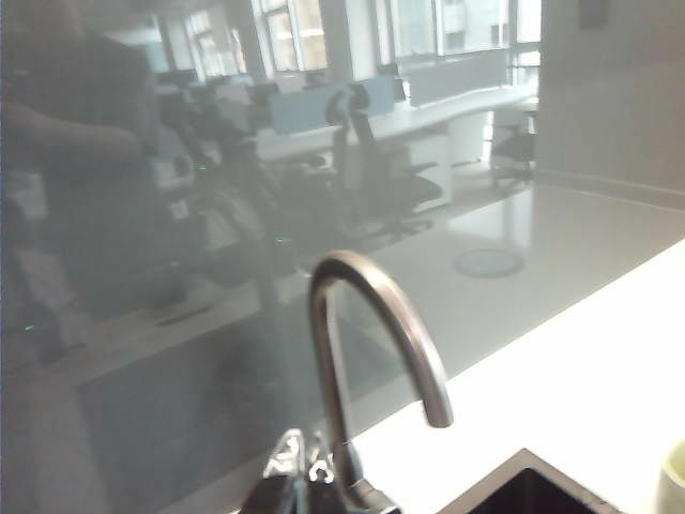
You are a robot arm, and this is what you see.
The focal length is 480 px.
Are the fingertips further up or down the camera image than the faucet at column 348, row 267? down
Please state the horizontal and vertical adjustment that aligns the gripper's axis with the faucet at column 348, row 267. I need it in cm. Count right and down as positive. (0.4, 10.2)
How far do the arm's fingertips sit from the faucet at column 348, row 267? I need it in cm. 26.8
